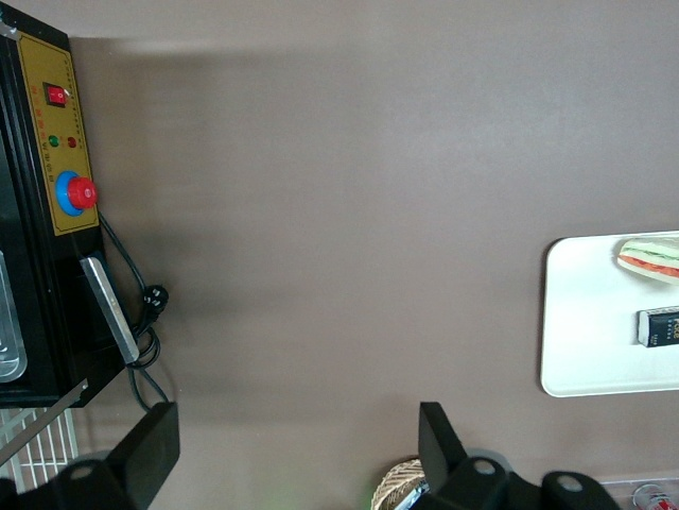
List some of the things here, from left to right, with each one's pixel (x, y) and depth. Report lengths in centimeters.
white wire rack: [54, 446]; 64.8 cm
white tray: [591, 346]; 62.9 cm
sandwich: [651, 257]; 55.5 cm

